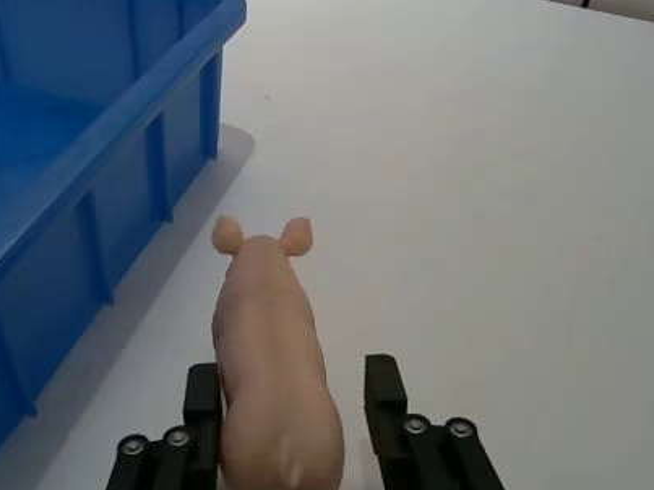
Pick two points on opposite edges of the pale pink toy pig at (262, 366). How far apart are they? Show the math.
Real size ≈ 2.7 cm
Edge pixels: (221, 369), (323, 362)
Size in the image = sqrt((323 - 221)^2 + (369 - 362)^2) = 102 px
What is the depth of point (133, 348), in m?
0.222
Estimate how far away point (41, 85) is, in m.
0.322
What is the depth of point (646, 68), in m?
0.400
